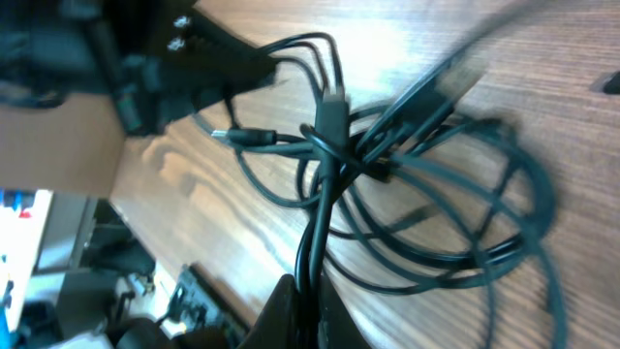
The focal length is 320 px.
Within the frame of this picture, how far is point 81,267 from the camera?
2000 millimetres

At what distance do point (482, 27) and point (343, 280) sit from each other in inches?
10.72

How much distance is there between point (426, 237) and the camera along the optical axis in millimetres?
282

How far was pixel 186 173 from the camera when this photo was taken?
0.55 meters

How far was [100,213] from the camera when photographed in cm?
204.6

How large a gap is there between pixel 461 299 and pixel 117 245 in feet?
7.60

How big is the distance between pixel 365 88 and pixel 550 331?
26.0 centimetres

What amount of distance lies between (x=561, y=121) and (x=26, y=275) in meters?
2.20

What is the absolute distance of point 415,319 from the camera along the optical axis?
280 millimetres

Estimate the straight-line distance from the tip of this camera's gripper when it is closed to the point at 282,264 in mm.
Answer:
301

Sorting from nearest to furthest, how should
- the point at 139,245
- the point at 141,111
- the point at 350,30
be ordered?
the point at 141,111 → the point at 350,30 → the point at 139,245

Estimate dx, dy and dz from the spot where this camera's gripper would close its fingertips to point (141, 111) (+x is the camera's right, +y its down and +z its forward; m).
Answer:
(-0.102, -0.073, 0.099)

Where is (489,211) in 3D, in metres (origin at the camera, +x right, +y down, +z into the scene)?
(0.148, 0.031, 0.252)

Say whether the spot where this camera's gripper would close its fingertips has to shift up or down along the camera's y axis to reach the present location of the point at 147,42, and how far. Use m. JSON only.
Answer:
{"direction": "up", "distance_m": 0.106}

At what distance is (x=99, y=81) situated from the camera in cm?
17.8

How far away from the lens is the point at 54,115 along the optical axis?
0.63 meters

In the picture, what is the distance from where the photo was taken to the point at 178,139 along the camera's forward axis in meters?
0.58

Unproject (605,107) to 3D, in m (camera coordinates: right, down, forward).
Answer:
(0.208, -0.046, 0.216)

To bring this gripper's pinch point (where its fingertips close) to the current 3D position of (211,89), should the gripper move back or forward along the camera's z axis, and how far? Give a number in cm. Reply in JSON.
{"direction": "forward", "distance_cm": 10.4}

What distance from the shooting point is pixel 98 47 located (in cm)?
16.0

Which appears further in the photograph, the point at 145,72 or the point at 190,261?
the point at 190,261

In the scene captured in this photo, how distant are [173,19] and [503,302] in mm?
304

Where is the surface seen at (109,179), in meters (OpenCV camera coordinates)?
(-0.470, 0.014, 0.744)

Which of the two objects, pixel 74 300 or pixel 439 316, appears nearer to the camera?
pixel 439 316

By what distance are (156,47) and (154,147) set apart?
52.1 centimetres

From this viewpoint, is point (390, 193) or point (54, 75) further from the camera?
point (390, 193)

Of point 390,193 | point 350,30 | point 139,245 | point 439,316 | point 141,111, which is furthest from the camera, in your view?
point 139,245
